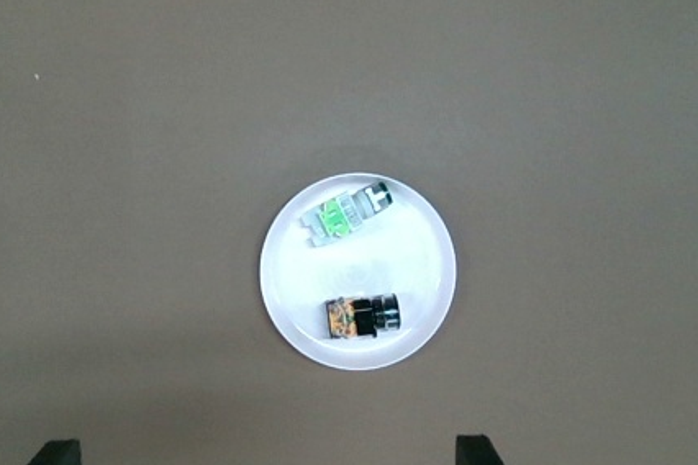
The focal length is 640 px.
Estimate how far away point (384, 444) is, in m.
0.611
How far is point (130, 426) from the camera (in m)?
0.596
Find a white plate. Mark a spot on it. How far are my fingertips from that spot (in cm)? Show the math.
Where the fingertips would meet: pixel (268, 449), depth ≈ 16.4 cm
White plate: pixel (402, 256), depth ≈ 61.1 cm
Forward = object depth − fingertip depth = 61.1 − 16.4 = 44.7 cm
Right of the fingertips ≈ 9.9 cm
Down from the fingertips ≈ -2.4 cm
Total distance = √(forward² + right² + down²) = √(44.7² + 9.9² + (-2.4)²) = 45.8 cm
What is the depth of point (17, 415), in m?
0.590
